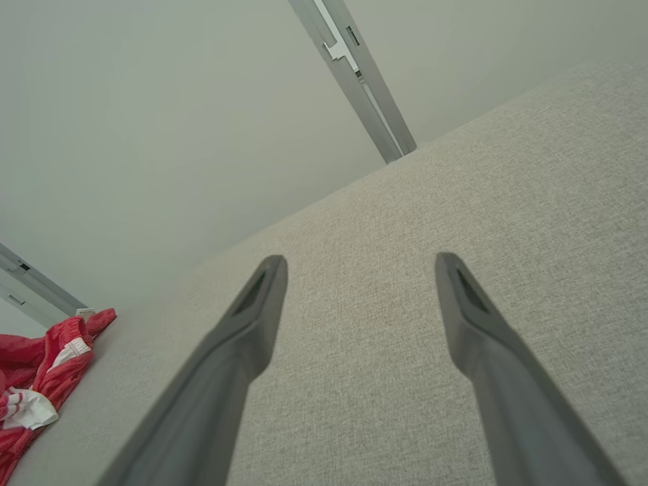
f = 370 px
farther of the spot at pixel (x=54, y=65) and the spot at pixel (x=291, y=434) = spot at pixel (x=54, y=65)
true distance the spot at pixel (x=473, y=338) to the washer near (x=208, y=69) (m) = Not in frame
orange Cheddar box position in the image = No orange Cheddar box in this image
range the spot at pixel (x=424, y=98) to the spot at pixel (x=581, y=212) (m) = 0.529
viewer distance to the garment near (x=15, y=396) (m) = 0.468
